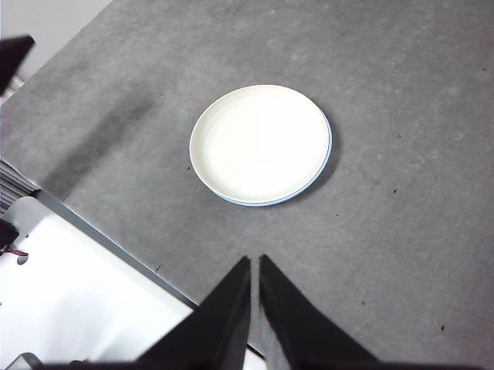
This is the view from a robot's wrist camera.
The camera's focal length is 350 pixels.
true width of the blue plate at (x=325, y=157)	19.7 cm
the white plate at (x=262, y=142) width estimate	21.0 cm
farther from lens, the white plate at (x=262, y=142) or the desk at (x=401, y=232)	the white plate
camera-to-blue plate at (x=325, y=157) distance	46.7 cm
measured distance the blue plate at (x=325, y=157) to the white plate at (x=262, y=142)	10.2 cm
